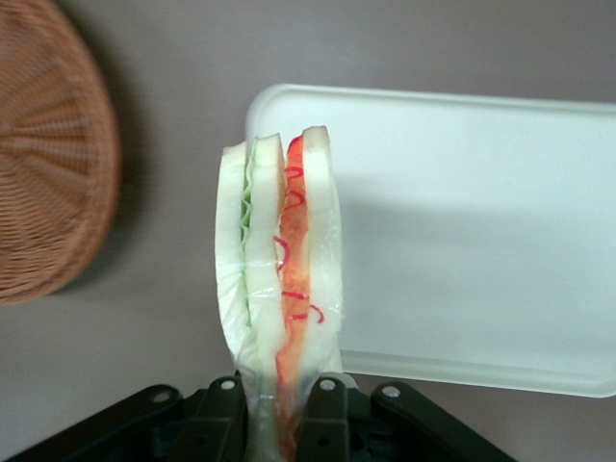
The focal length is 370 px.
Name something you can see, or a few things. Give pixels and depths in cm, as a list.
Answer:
- cream tray [480,242]: 33.8 cm
- round reddish-brown wicker basket [48,164]: 33.7 cm
- sandwich [279,270]: 13.7 cm

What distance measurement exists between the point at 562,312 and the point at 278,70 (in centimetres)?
34.1

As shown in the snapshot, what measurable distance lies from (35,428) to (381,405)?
0.514 meters

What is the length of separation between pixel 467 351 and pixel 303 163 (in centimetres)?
29.9

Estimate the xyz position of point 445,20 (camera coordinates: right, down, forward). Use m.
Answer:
(0.107, -0.171, 0.294)

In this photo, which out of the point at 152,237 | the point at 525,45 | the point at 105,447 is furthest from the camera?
the point at 152,237

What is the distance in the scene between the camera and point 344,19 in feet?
0.984

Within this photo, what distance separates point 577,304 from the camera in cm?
34.7

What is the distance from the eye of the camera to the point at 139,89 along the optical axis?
325 mm

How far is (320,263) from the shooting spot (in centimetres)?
13.8

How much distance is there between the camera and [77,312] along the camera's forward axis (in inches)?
15.45

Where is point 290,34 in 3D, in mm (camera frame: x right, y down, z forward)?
(-17, -166, 306)

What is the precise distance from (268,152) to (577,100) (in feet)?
0.921

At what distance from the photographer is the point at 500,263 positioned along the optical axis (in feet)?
1.122

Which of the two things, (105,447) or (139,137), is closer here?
(105,447)

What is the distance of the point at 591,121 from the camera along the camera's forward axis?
0.305 m

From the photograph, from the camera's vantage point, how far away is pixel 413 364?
14.84 inches

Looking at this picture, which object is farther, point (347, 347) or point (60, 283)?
point (347, 347)
